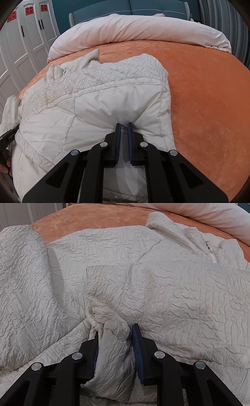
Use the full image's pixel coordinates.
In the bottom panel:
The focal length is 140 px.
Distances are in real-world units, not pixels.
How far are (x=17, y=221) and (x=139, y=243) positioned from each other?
1.122 m

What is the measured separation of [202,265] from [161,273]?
4.6 cm

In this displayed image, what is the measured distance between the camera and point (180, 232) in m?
0.180

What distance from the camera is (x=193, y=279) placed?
0.109 meters

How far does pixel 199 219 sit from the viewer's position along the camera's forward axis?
17.55 inches

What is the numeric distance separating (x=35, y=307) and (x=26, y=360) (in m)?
0.047

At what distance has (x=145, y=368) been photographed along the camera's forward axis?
0.226ft

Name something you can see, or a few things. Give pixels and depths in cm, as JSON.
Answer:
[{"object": "orange bedspread", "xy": [95, 217], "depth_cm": 34.0}, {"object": "collar", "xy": [179, 232], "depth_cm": 17.6}, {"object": "white padded jacket", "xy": [161, 292], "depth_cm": 11.0}]

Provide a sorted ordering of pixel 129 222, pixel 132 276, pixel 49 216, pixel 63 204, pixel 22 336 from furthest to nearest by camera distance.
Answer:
1. pixel 63 204
2. pixel 49 216
3. pixel 129 222
4. pixel 132 276
5. pixel 22 336

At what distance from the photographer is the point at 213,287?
0.337 feet

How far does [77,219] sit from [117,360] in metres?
0.393

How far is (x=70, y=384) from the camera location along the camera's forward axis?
5.2cm

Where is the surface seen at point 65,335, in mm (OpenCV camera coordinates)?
(-51, 27, 107)

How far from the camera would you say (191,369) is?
66 mm

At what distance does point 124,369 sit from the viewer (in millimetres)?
84

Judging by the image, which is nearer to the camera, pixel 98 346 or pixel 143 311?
pixel 98 346

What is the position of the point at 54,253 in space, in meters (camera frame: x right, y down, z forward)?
(-0.087, -0.062, 0.144)

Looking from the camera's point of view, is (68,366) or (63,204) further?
(63,204)
